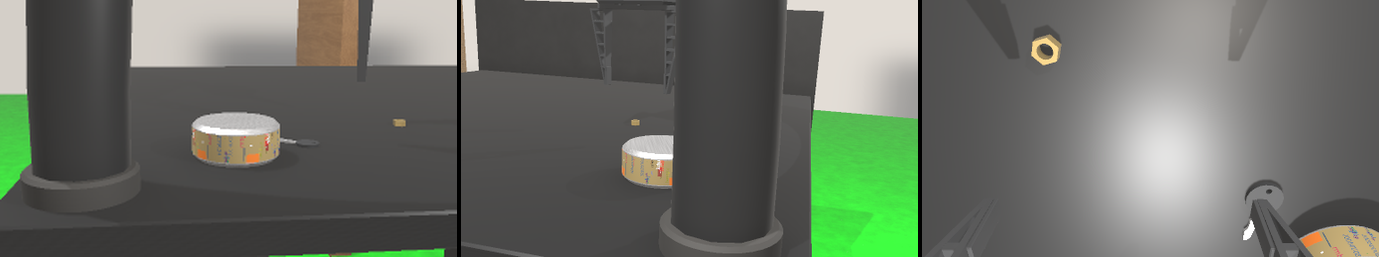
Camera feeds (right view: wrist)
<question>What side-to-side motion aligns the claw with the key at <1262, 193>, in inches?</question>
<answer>3.2 in right</answer>
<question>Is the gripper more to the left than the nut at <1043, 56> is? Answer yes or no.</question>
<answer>no</answer>
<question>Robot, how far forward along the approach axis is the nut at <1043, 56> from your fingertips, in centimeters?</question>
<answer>6.2 cm</answer>
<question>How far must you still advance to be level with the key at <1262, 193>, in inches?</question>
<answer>2.5 in</answer>
